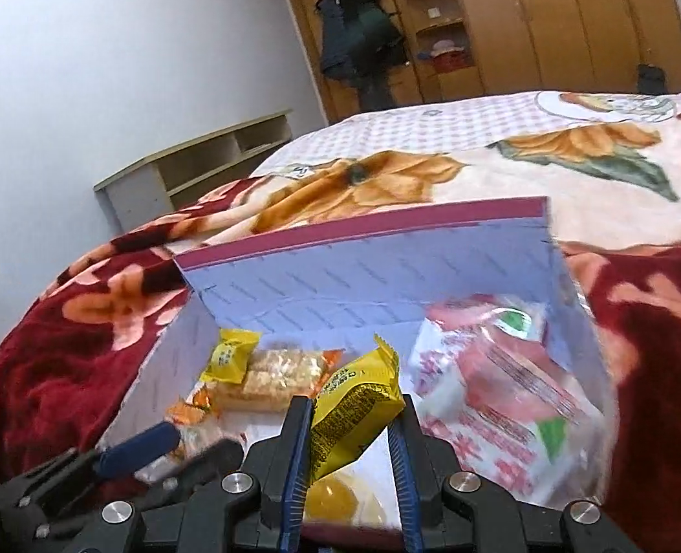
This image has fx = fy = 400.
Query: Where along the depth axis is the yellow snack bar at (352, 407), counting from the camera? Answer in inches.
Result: 4 in
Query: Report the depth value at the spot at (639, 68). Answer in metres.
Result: 1.84 m
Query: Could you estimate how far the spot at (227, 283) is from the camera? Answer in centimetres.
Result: 31 cm
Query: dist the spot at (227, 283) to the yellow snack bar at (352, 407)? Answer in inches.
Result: 9 in
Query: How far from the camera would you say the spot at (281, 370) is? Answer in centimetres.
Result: 25 cm
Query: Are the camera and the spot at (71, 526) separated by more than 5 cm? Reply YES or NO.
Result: YES
